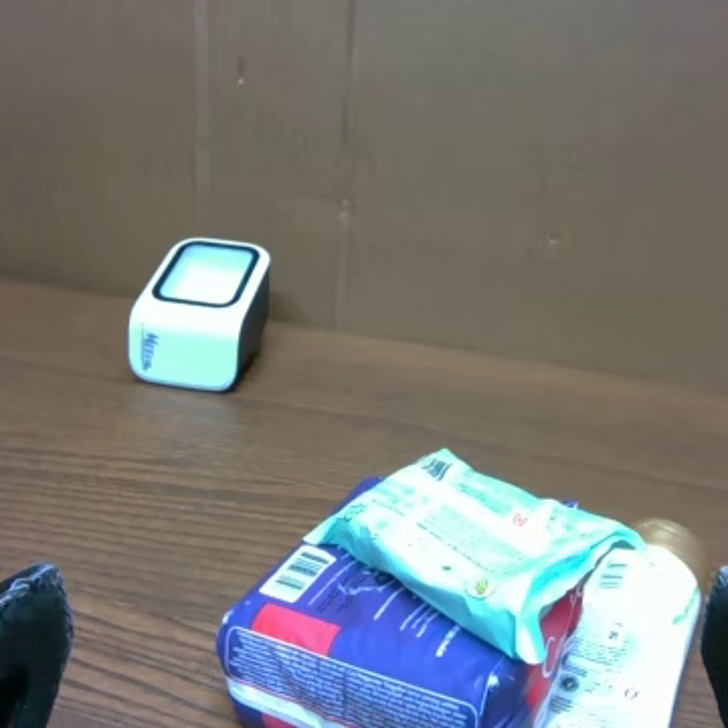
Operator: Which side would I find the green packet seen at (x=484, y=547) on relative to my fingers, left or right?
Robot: Looks like right.
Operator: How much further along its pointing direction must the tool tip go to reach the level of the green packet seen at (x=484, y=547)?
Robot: 0.129 m.
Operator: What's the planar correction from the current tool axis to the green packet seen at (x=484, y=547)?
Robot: It's 0.039 m to the right and 0.099 m down.
